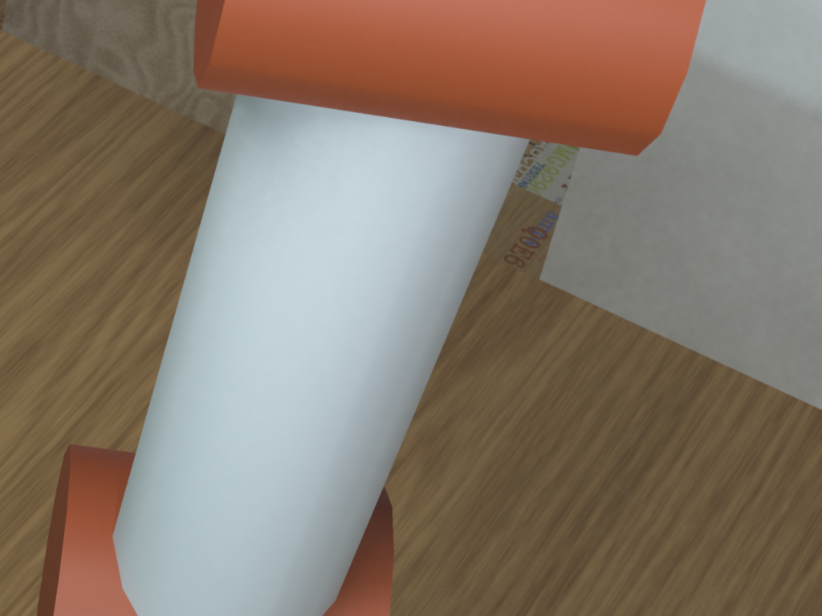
**Question:** Nearer to camera: point [360, 368], or point [373, 9]?
**Answer:** point [373, 9]

**Question:** Which is closest to the camera between point [101, 492] and point [368, 170]?
**Answer:** point [368, 170]

**Question:** Which object has the greater depth, point [136, 269] or point [125, 512]?
**Answer:** point [136, 269]

**Question:** Estimate depth: point [146, 496]. Round it.
**Answer:** 88 centimetres

